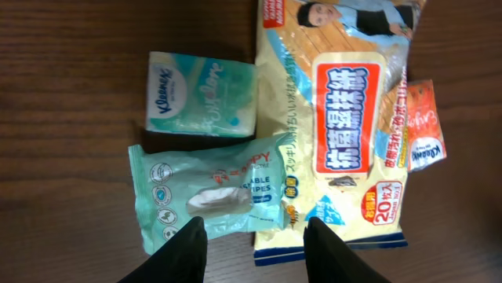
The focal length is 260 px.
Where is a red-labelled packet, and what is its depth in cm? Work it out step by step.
Pixel: (426, 141)
Edges: (425, 81), (427, 166)
Apparent span = sqrt((427 - 425)^2 + (166 - 81)^2) = 85 px
Actual span ≈ 7.4 cm
Depth = focal length * actual span / apparent span = 260 * 7.4 / 85 = 22.6 cm
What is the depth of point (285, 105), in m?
0.19
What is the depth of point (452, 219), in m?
0.27
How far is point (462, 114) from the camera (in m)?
0.26
